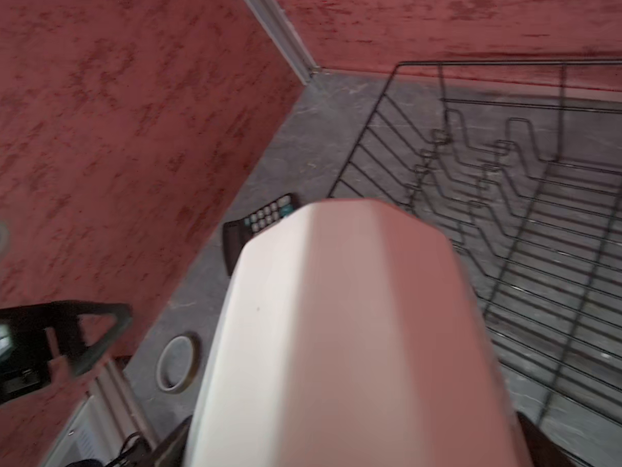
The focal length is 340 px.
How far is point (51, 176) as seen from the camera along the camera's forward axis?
1.985 feet

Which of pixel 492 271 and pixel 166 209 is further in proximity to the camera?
pixel 166 209

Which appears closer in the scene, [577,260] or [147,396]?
[577,260]

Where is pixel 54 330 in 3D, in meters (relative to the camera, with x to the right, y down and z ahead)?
(-0.228, 0.082, 0.336)

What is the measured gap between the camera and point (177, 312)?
695 millimetres

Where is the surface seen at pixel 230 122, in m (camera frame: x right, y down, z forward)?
(-0.169, -0.223, 0.769)

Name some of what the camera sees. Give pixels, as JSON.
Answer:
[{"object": "calculator", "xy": [258, 222]}]

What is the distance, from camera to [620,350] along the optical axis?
0.972 feet

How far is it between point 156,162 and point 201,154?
0.09m

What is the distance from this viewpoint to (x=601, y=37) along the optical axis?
0.37 m

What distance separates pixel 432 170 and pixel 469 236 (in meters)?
0.12

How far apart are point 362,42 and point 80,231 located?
60.3 cm

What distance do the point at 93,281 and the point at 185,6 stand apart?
0.50m

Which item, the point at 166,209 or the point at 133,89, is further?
the point at 166,209

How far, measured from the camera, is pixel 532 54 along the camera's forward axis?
1.453 feet

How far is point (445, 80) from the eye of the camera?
22.17 inches

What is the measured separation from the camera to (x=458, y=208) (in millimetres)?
450

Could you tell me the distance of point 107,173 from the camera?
0.65m
